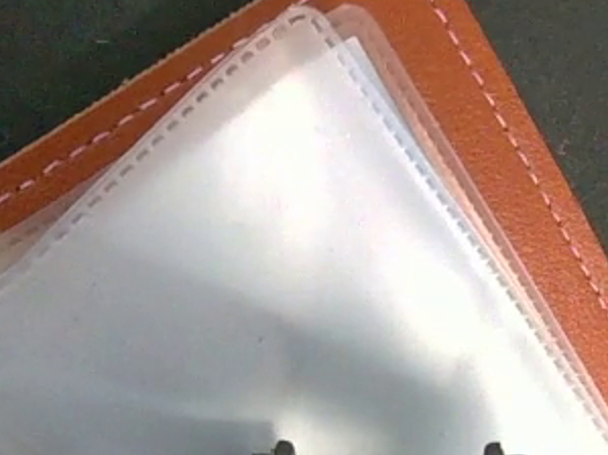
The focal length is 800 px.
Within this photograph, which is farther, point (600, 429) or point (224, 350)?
point (600, 429)

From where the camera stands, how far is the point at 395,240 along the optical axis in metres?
0.088

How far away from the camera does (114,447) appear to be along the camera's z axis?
82 millimetres

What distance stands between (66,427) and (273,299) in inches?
0.93

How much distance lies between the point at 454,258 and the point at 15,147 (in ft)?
0.162

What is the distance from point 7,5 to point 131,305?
3.4cm

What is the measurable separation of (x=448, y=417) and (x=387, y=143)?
0.033m

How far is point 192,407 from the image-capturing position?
8.4cm

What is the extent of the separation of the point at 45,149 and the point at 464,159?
47mm

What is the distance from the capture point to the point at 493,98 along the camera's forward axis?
0.317ft

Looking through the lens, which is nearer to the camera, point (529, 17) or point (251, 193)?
point (251, 193)

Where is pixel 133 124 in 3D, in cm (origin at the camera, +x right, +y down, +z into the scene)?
(-1.7, -1.0, 8.3)

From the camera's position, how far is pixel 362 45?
9.0cm

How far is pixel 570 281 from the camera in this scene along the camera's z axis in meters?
0.102

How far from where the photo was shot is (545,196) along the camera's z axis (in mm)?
100

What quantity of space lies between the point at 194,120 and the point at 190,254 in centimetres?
1.3

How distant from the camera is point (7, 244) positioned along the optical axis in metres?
0.079

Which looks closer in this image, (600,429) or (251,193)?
(251,193)

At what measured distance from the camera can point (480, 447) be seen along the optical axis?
97mm

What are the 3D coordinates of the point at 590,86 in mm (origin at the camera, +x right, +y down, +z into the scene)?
(40, -20, 109)

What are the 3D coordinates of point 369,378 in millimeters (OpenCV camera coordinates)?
(7, 17, 89)
